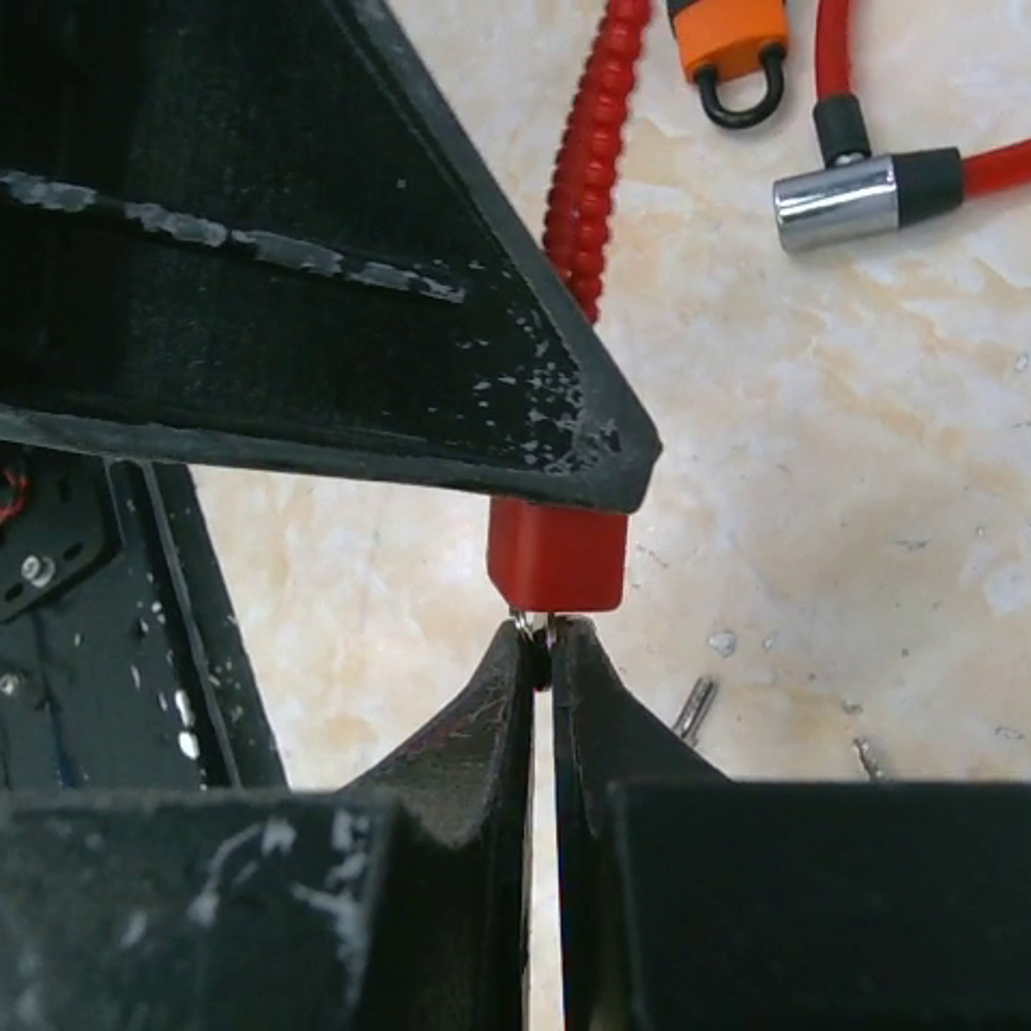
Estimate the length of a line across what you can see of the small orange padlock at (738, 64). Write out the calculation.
Real span ≈ 3.8 cm
Edges: (684, 64), (782, 64)
Apparent span = 782 − 684 = 98 px
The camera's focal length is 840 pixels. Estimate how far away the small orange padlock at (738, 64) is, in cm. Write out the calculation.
Depth = focal length × real span ÷ apparent span = 840 × 3.8 ÷ 98 = 32.6 cm
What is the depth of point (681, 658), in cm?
27.3
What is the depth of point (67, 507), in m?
0.380
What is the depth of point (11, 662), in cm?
36.8
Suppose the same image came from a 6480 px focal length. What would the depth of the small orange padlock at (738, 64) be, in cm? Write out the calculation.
Depth = focal length × real span ÷ apparent span = 6480 × 3.8 ÷ 98 = 251.3 cm
